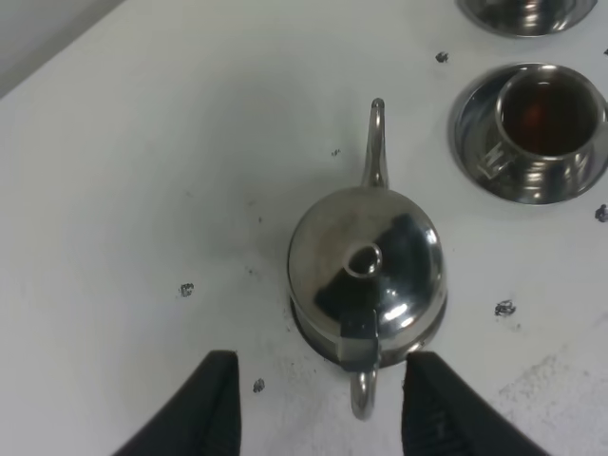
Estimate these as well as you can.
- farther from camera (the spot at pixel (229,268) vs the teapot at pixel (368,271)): spot at pixel (229,268)
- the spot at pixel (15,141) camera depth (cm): 42
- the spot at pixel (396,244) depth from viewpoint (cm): 26
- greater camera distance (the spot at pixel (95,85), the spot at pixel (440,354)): spot at pixel (95,85)
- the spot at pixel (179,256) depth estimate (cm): 38
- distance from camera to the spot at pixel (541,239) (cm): 35
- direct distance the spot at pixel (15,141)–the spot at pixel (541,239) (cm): 36
